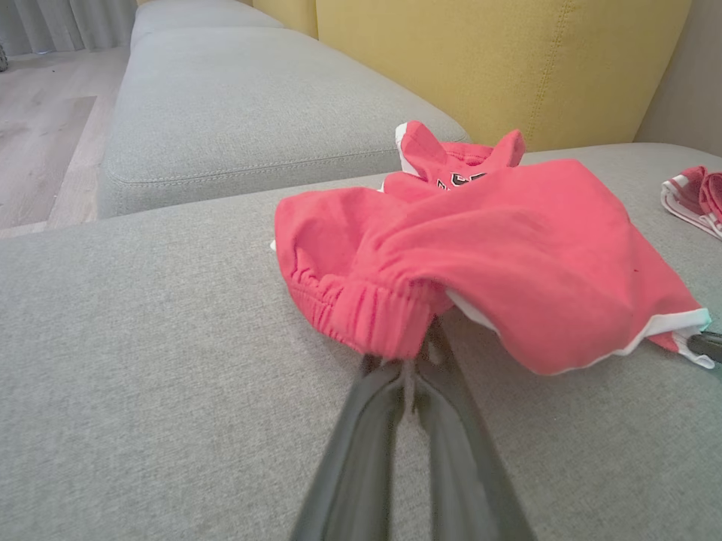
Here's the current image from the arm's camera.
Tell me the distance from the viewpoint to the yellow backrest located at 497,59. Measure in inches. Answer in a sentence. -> The depth of the yellow backrest located at 497,59 is 22.6 inches.
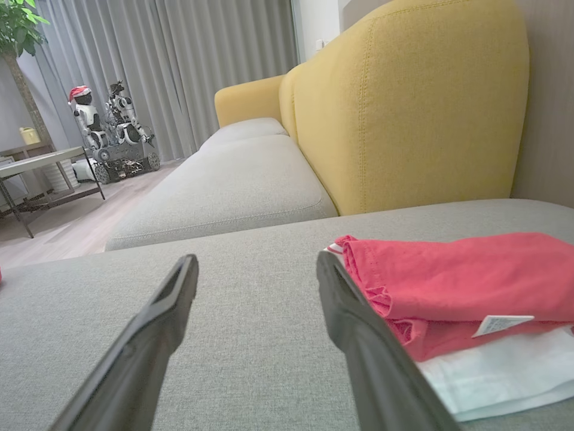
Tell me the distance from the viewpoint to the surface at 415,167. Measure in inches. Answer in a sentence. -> The depth of the surface at 415,167 is 22.0 inches.
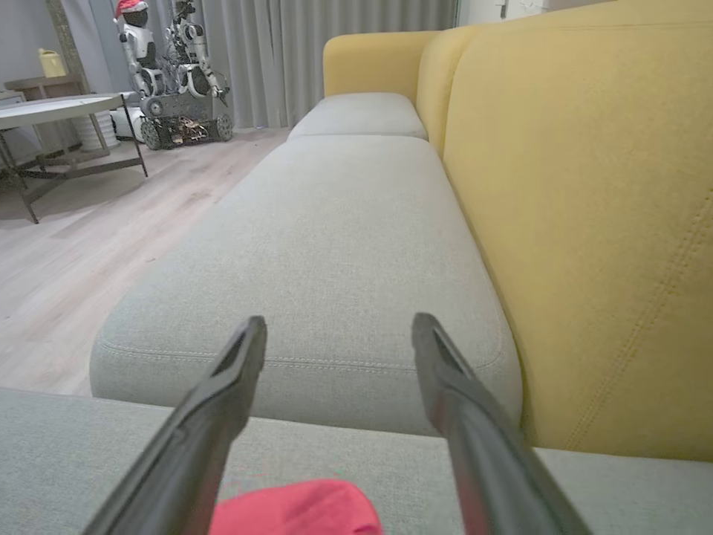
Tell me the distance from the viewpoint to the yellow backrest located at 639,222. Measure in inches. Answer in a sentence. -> The depth of the yellow backrest located at 639,222 is 11.9 inches.
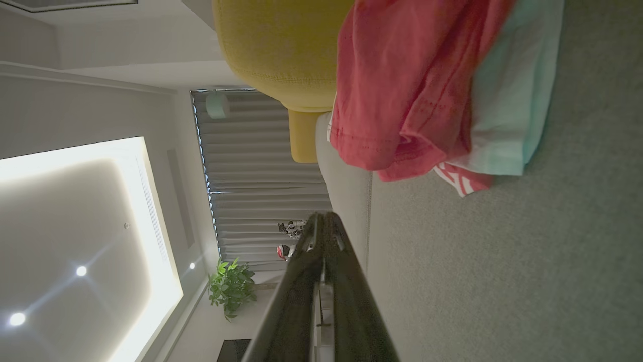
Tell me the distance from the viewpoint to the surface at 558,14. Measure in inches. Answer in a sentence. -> The depth of the surface at 558,14 is 4.1 inches.
